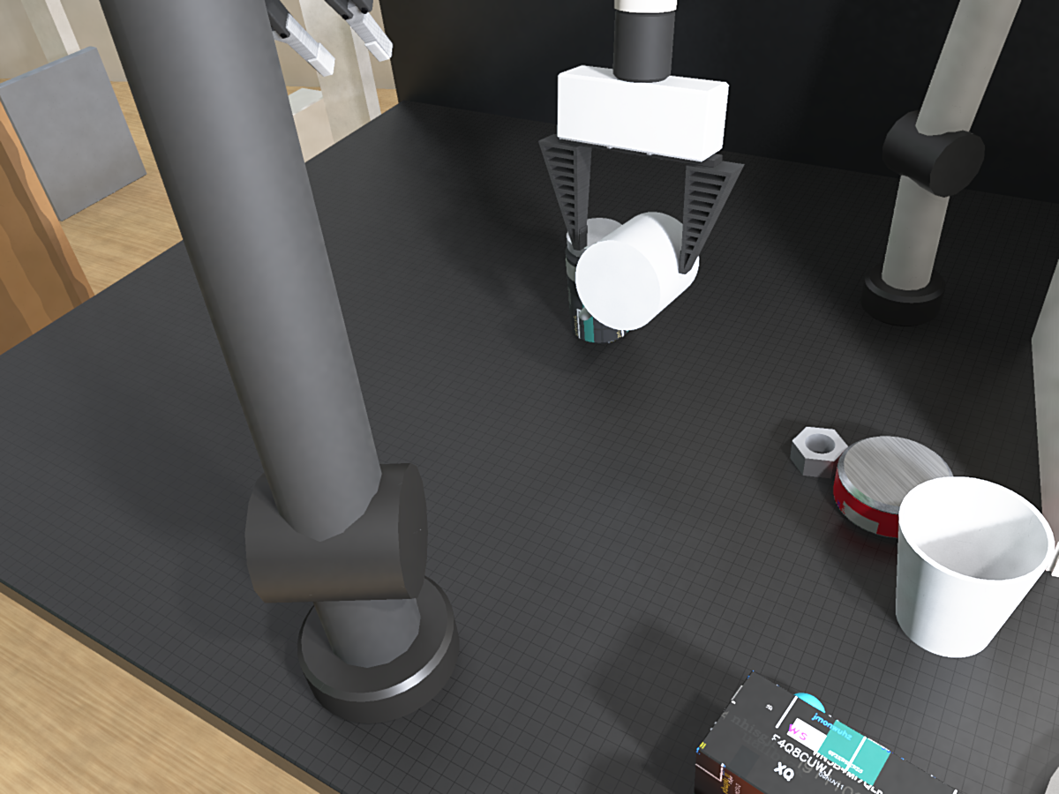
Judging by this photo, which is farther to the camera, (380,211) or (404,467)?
(380,211)

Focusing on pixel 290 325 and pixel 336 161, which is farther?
pixel 336 161

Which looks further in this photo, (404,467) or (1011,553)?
(1011,553)

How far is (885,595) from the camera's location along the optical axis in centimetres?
64.3

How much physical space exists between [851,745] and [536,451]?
378 mm

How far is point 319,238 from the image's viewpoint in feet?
1.431

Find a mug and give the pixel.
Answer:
(633, 272)

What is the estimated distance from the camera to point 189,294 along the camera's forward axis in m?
1.051

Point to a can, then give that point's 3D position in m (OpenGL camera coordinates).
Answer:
(882, 480), at (0.271, -0.064, -0.682)

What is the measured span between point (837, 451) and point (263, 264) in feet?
1.656

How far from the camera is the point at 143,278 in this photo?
1089mm

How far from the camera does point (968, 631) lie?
57.3cm

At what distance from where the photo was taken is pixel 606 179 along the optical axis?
1.176 metres

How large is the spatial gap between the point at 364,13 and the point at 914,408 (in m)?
0.561

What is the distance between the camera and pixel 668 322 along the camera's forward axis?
0.921 metres

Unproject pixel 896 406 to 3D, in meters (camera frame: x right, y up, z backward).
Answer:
(0.328, -0.008, -0.794)

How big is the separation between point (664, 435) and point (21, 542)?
1.855 feet

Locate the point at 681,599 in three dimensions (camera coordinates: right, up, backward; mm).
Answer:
(113, -150, -657)

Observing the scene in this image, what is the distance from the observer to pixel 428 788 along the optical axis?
1.853ft
